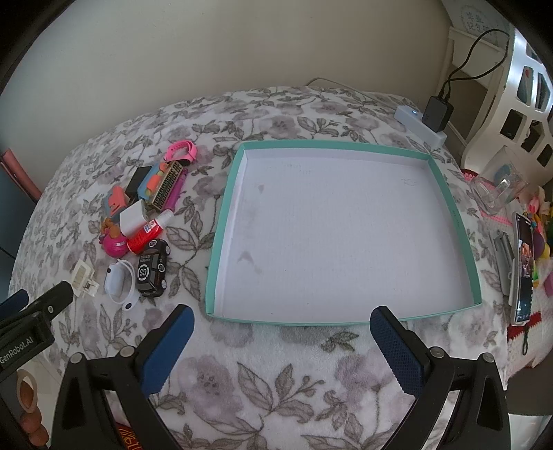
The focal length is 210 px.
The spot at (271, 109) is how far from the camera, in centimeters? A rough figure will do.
37 centimeters
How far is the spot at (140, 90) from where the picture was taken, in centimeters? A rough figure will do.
42 centimeters
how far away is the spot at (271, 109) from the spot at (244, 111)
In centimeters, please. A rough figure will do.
6 centimeters
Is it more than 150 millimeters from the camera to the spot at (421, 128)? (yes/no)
yes
